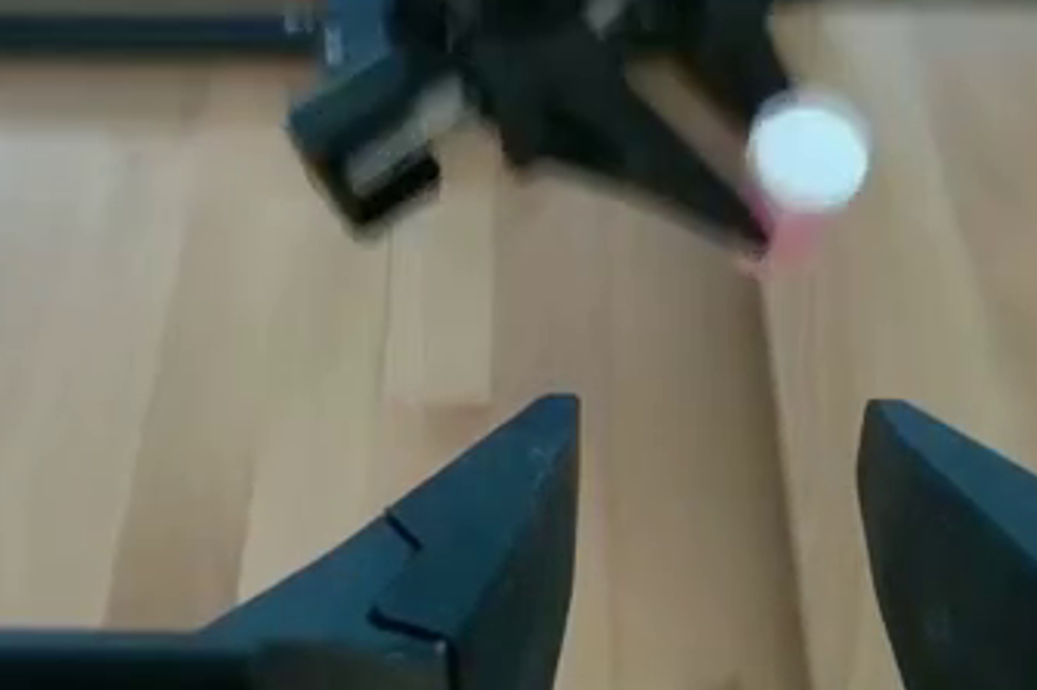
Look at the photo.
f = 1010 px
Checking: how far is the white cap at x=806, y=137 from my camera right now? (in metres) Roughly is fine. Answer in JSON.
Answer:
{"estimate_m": 0.24}
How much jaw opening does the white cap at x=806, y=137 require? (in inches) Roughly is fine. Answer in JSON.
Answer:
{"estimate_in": 1}
